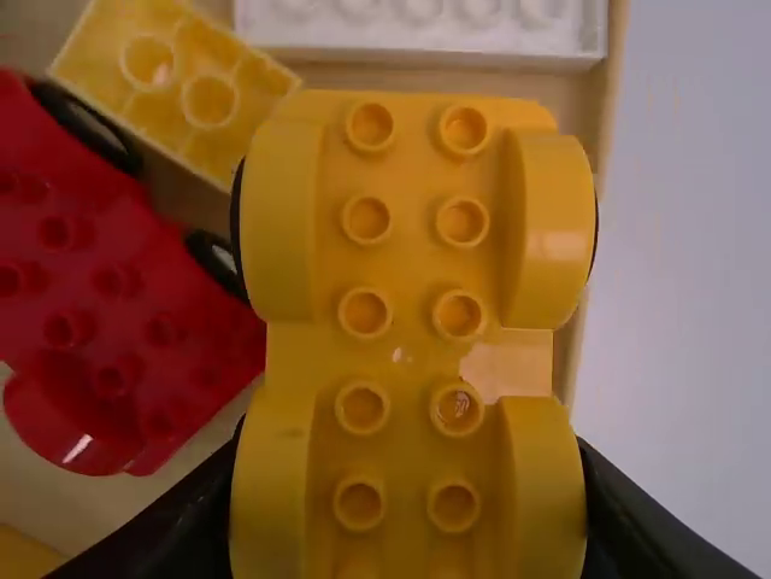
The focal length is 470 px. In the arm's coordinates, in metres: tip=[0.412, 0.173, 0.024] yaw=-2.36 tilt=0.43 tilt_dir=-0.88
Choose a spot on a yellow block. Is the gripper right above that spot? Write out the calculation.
Yellow block: at (182, 85)
Going straight down, the gripper lands at: (398, 465)
Gap right in the picture ≈ -0.049 m
Gap up in the picture ≈ 0.084 m
Picture right, in the arm's axes = (cos(yaw), sin(yaw)) = (cos(-2.36), sin(-2.36)) = (-0.710, -0.704)
Picture up, in the arm's axes = (-sin(yaw), cos(yaw)) = (0.704, -0.710)
Move = gap right × picture right + gap up × picture up = -0.049 × (-0.710, -0.704) + 0.084 × (0.704, -0.710) = (0.094, -0.025) m
Target = tip + move = (0.412, 0.173) + (0.094, -0.025) = (0.506, 0.148) m
Length of the move = √(0.094² + (-0.025)²) = 0.097 m
Lined up (within 0.02 m)? 0.097 ≥ 0.02, so no
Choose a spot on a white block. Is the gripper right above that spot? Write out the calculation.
White block: at (422, 29)
Going straight down, the gripper lands at: (398, 465)
Gap right in the picture ≈ 0.008 m
Gap up in the picture ≈ 0.105 m
Picture right, in the arm's axes = (cos(yaw), sin(yaw)) = (cos(-2.36), sin(-2.36)) = (-0.710, -0.704)
Picture up, in the arm's axes = (-sin(yaw), cos(yaw)) = (0.704, -0.710)
Move = gap right × picture right + gap up × picture up = 0.008 × (-0.710, -0.704) + 0.105 × (0.704, -0.710) = (0.068, -0.080) m
Target = tip + move = (0.412, 0.173) + (0.068, -0.080) = (0.480, 0.093) m
Length of the move = √(0.068² + (-0.080)²) = 0.105 m
Lined up (within 0.02 m)? 0.105 ≥ 0.02, so no
